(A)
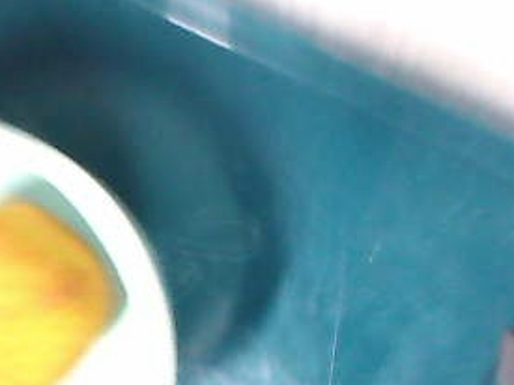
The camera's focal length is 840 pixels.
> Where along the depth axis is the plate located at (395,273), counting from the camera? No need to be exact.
24 cm
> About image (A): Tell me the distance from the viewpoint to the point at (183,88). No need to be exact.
23 cm
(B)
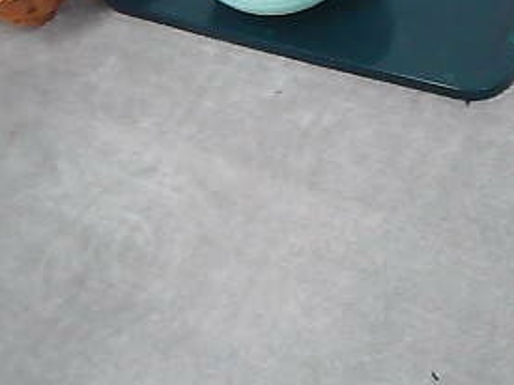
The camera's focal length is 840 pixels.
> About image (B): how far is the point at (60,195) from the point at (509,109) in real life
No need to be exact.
25 cm
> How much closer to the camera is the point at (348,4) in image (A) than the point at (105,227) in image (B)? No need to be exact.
23 cm
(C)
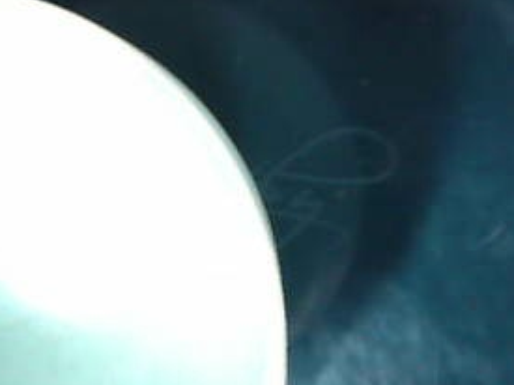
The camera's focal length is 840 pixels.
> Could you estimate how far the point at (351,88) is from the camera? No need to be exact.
18 cm
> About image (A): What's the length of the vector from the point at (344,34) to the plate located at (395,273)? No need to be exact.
7 cm
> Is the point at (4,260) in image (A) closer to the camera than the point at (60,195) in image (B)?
yes
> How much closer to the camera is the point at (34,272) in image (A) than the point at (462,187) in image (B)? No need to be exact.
22 cm
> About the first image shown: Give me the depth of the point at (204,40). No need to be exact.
23 cm
